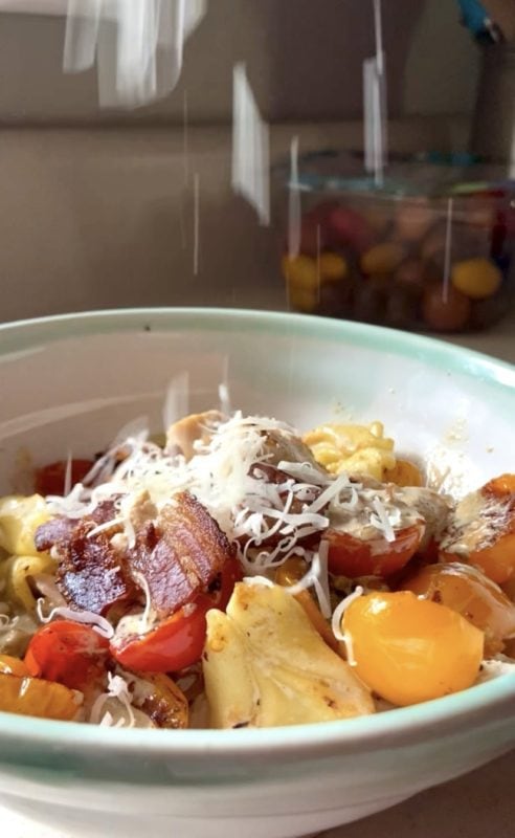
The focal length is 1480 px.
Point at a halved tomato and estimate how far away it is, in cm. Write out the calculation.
Position in the image: (371, 552)
Edges: (328, 558), (418, 546)
Apparent size = √((418 − 328)² + (558 − 546)²) = 91 px
Actual size ≈ 2.0 cm
Distance = focal length × actual size ÷ apparent size = 1480 × 2.0 ÷ 91 = 32.5 cm
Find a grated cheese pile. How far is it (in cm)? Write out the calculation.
Position in the image: (245, 494)
Edges: (50, 498), (418, 520)
Apparent size = √((418 − 50)² + (520 − 498)²) = 369 px
Actual size ≈ 8.6 cm
Distance = focal length × actual size ÷ apparent size = 1480 × 8.6 ÷ 369 = 34.5 cm
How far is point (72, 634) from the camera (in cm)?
31.5
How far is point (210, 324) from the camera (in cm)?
44.7
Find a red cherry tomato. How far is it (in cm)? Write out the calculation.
Position in the image: (178, 632)
Edges: (129, 668), (241, 577)
Apparent size = √((241 − 129)² + (668 − 577)²) = 144 px
Actual size ≈ 3.0 cm
Distance = focal length × actual size ÷ apparent size = 1480 × 3.0 ÷ 144 = 30.8 cm
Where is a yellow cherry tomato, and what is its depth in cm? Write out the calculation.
Position in the image: (411, 646)
Edges: (342, 622), (478, 669)
Apparent size = √((478 − 342)² + (669 − 622)²) = 144 px
Actual size ≈ 2.8 cm
Distance = focal length × actual size ÷ apparent size = 1480 × 2.8 ÷ 144 = 28.8 cm
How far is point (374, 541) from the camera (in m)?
0.330
